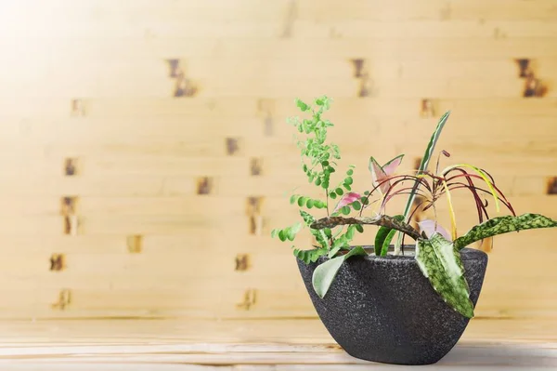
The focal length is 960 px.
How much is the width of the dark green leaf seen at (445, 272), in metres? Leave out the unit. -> 0.043
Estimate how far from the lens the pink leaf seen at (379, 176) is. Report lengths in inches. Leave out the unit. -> 48.9
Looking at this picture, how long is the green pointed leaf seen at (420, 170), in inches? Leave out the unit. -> 7.6
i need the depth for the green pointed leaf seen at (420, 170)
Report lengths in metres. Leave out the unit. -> 1.203
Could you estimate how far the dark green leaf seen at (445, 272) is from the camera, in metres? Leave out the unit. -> 1.118
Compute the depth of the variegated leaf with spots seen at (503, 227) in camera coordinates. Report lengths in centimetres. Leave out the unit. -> 115.2
